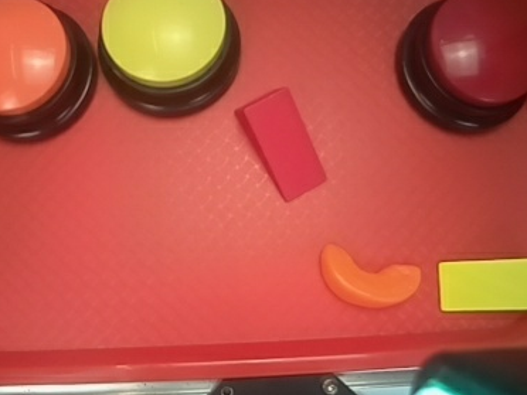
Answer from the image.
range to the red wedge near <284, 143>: 11.1 inches
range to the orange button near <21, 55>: 10.1 inches
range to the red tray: 11.3 inches
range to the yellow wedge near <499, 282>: 11.0 inches
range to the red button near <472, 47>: 10.3 inches
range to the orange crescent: 11.1 inches
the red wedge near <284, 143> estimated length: 2.4 inches
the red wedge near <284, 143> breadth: 1.3 inches
